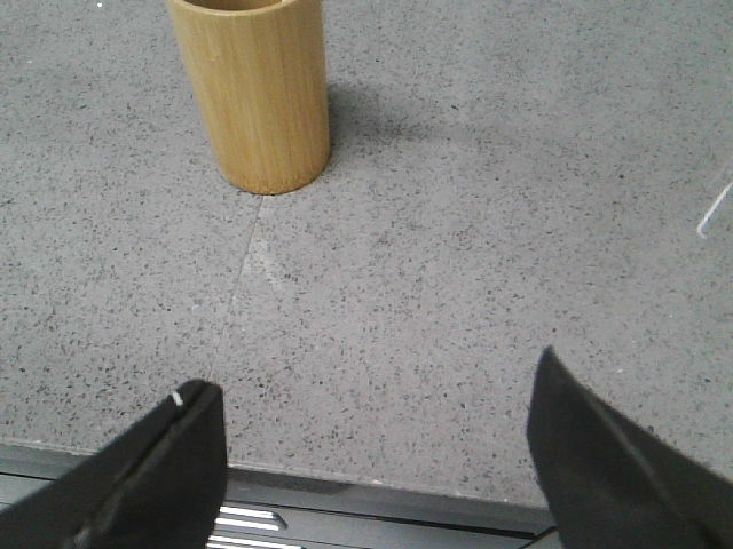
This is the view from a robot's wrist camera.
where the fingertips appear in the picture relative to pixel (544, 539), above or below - Above
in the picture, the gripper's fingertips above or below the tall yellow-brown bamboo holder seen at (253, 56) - Below
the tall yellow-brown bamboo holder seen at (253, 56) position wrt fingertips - Left by 6 centimetres / up by 7 centimetres / forward by 21 centimetres
